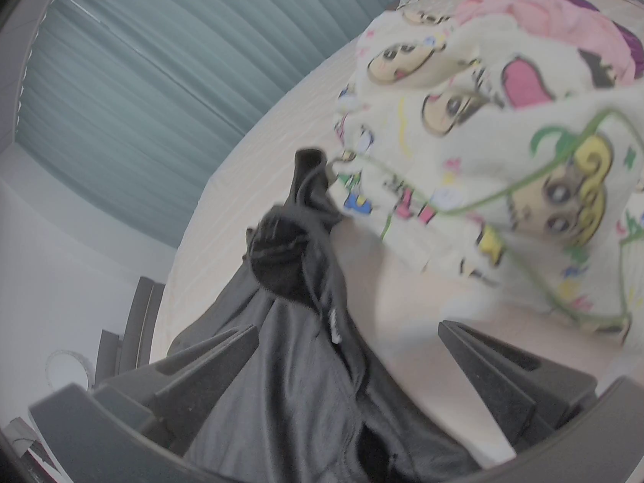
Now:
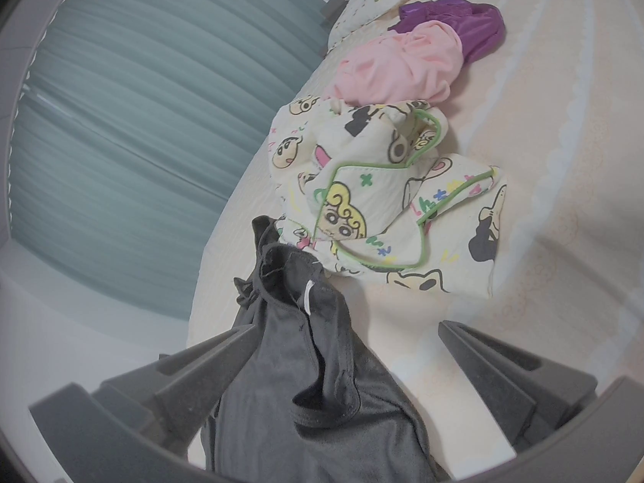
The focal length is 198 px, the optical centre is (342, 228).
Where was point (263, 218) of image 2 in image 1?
[314, 152]
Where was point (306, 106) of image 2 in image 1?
[431, 20]
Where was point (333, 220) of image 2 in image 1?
[558, 198]
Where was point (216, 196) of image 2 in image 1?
[233, 127]
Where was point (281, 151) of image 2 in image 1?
[392, 56]
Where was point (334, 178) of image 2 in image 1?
[598, 125]
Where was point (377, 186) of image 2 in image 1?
[631, 176]
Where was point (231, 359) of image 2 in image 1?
on the gripper
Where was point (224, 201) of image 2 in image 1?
[241, 135]
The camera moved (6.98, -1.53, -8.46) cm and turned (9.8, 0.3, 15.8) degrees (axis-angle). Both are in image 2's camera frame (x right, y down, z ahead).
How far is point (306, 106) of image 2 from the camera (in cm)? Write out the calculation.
Same point in image 1: (431, 20)
Lens distortion: too large to triangulate
Depth by eye ≈ 21.4 cm
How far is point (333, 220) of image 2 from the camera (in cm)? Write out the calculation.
Same point in image 1: (558, 198)
Lens distortion: too large to triangulate
Depth by eye ≈ 12.9 cm
